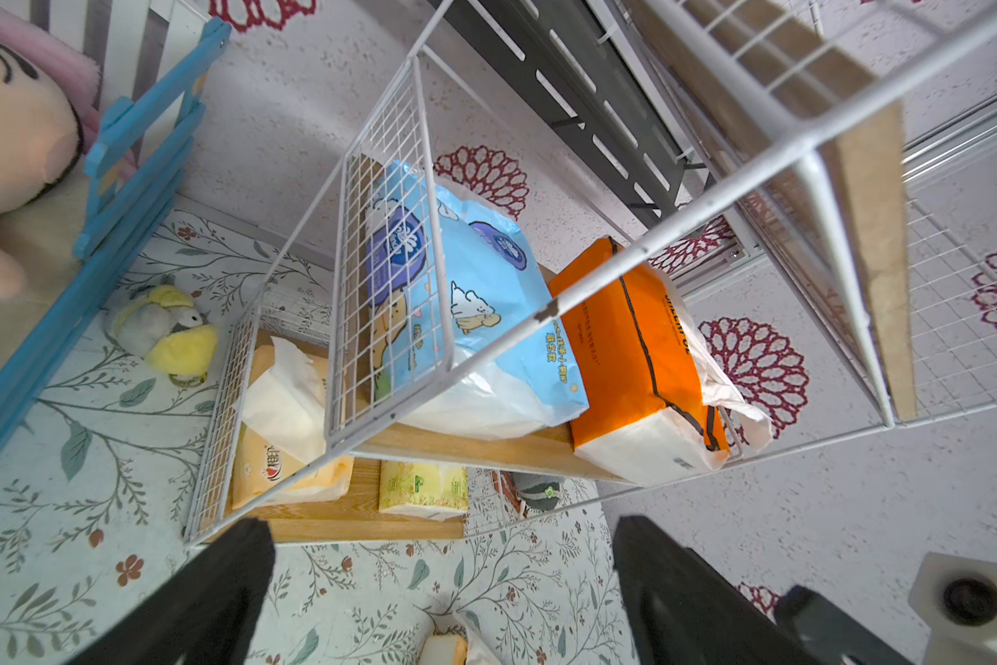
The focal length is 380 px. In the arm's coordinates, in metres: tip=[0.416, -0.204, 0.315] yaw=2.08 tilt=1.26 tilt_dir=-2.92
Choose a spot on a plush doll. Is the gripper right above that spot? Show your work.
Plush doll: pixel (159, 327)
Going straight down, the gripper lands at: (168, 610)
Offset right in the picture ≈ -0.086 m
Offset up in the picture ≈ 0.168 m
Picture right, in the arm's axes = (cos(yaw), sin(yaw)) = (cos(2.08), sin(2.08)) = (-0.487, 0.873)
Picture up, in the arm's axes = (-sin(yaw), cos(yaw)) = (-0.873, -0.487)
Move = offset right × picture right + offset up × picture up = -0.086 × (-0.487, 0.873) + 0.168 × (-0.873, -0.487) = (-0.105, -0.157) m
New position = tip + move = (0.416, -0.204) + (-0.105, -0.157) = (0.311, -0.361) m
Length of the move = √((-0.105)² + (-0.157)²) = 0.189 m
Lined up (within 0.02 m)? 0.189 ≥ 0.02, so no
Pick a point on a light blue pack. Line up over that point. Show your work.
Light blue pack: pixel (522, 393)
Going straight down, the gripper lands at: (168, 610)
Offset right in the picture ≈ 0.055 m
Offset up in the picture ≈ 0.064 m
Picture right, in the arm's axes = (cos(yaw), sin(yaw)) = (cos(2.08), sin(2.08)) = (-0.487, 0.873)
Picture up, in the arm's axes = (-sin(yaw), cos(yaw)) = (-0.873, -0.487)
Move = offset right × picture right + offset up × picture up = 0.055 × (-0.487, 0.873) + 0.064 × (-0.873, -0.487) = (-0.083, 0.017) m
New position = tip + move = (0.416, -0.204) + (-0.083, 0.017) = (0.333, -0.187) m
Length of the move = √((-0.083)² + 0.017²) = 0.085 m
Lined up before the move (within 0.02 m)? 0.085 ≥ 0.02, so no
